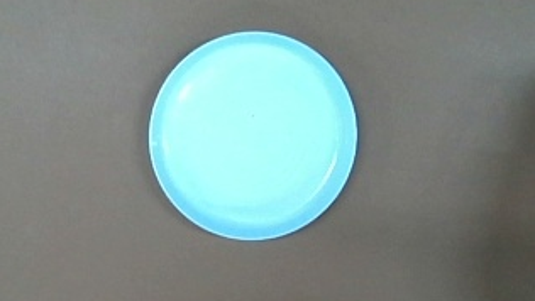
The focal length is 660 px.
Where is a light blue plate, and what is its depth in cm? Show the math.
Position in the image: (251, 127)
Endpoints: (149, 136), (356, 136)
Size in the image = 356 - 149 = 207 px
Real size ~ 18.4 cm
Distance from the camera = focal length * real size / size in the image = 660 * 18.4 / 207 = 58.7 cm
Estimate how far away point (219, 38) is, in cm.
57.5
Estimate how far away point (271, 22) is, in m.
0.587
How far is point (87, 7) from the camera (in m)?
0.591
